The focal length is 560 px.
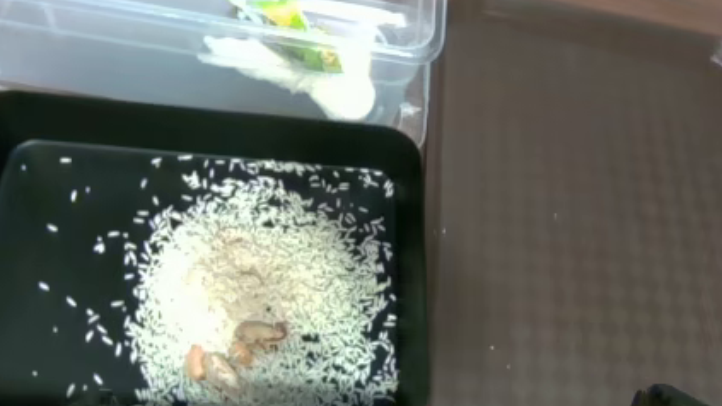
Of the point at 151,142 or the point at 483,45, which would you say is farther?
the point at 483,45

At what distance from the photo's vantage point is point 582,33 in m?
0.474

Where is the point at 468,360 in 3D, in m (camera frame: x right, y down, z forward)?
(0.067, 0.098, 0.338)

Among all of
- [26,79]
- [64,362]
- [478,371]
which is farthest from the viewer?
[26,79]

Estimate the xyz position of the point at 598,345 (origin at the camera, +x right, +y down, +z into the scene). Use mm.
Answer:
(155, 93, 354)

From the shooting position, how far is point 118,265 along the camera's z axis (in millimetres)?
334

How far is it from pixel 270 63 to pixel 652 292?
0.977 ft

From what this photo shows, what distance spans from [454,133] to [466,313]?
0.445ft

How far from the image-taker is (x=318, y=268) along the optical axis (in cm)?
35.0

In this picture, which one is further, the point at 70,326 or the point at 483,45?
the point at 483,45

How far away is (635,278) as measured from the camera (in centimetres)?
37.9

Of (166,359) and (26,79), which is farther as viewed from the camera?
(26,79)

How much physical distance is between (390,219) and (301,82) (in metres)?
0.106

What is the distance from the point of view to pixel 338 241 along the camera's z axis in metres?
0.361

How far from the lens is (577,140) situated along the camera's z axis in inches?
16.73

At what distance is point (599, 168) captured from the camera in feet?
1.369

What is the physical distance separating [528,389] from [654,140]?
23.4 cm

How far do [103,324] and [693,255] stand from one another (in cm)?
39.9

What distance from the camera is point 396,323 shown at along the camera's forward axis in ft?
1.128

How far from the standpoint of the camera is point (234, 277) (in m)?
0.335

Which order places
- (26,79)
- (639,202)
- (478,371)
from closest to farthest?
(478,371) < (26,79) < (639,202)

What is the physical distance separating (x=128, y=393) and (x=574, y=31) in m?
0.434

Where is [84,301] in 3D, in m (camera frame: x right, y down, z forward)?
(-0.160, 0.057, 0.322)
